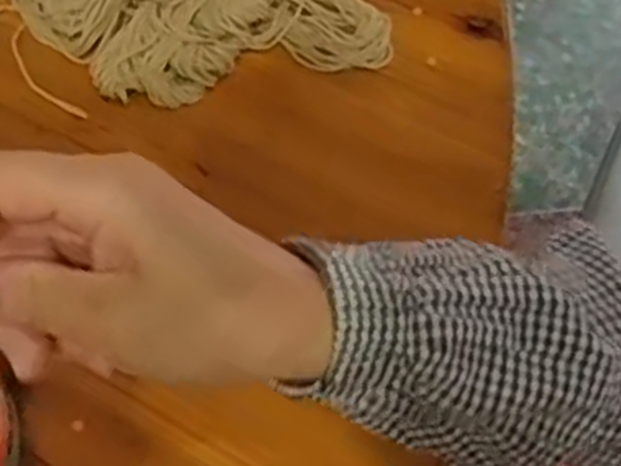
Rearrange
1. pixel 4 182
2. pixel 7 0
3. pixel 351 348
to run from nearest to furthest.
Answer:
pixel 4 182, pixel 351 348, pixel 7 0

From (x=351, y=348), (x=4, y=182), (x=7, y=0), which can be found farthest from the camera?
(x=7, y=0)

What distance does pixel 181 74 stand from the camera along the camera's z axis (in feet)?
1.679

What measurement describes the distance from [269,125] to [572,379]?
245 millimetres

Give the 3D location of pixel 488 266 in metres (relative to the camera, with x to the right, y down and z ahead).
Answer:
(0.060, 0.011, 0.333)

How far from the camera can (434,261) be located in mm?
333

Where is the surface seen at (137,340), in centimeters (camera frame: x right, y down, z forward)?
(-5.1, 3.1, 27.8)

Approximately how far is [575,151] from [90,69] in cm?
103.0

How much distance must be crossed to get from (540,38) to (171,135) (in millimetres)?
1102

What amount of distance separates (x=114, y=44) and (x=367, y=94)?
0.460ft

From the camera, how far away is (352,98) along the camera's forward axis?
0.521m

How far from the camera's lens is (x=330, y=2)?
1.773 feet

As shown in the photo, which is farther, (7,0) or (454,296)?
(7,0)

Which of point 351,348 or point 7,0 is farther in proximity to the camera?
point 7,0

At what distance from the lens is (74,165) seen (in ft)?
0.903

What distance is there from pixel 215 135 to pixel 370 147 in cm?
8.4

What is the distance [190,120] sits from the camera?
0.517 m

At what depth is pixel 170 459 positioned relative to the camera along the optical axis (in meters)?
0.429

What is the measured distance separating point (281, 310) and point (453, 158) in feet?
0.783

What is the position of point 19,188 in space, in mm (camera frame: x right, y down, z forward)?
(-83, -13, 267)

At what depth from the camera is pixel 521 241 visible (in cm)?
133.6

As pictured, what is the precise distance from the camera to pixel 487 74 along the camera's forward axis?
52.9 cm
